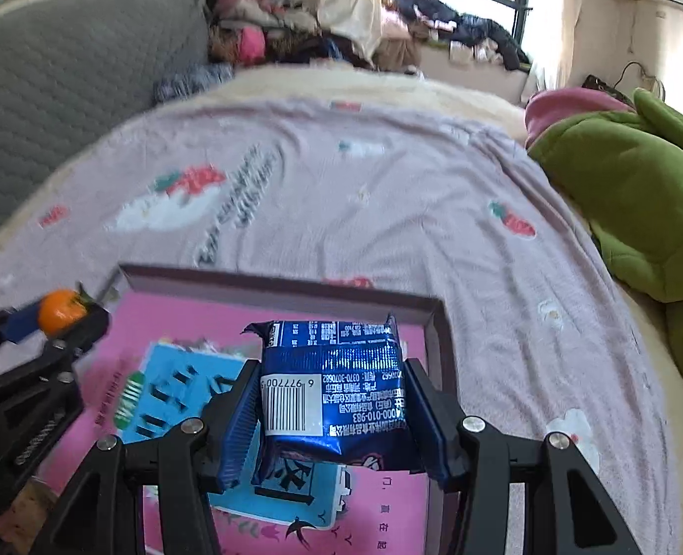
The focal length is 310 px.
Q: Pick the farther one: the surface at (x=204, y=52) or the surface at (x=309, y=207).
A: The surface at (x=204, y=52).
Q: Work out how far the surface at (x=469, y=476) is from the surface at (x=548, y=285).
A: 30.8 centimetres.
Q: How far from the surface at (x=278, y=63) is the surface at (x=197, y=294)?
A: 153.3 centimetres.
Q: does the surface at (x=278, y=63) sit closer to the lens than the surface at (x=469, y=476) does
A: No.
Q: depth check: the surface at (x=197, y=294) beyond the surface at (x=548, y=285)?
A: No.
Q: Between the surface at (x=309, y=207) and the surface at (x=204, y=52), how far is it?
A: 138.4 centimetres.
